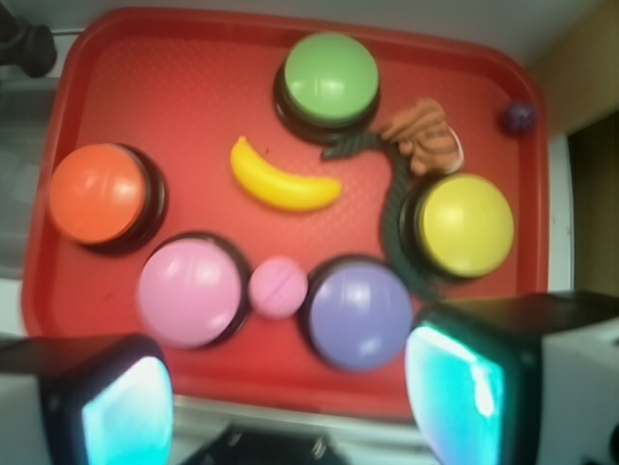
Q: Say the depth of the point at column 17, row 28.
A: 23.1 centimeters.
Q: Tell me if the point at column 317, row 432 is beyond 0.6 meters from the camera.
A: No.
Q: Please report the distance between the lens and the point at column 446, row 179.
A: 23.4 centimeters.
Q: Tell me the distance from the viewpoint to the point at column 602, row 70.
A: 21.0 centimeters.
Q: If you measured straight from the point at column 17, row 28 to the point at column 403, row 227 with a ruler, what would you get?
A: 36.2 centimeters.
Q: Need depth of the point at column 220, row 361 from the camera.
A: 23.9 centimeters.
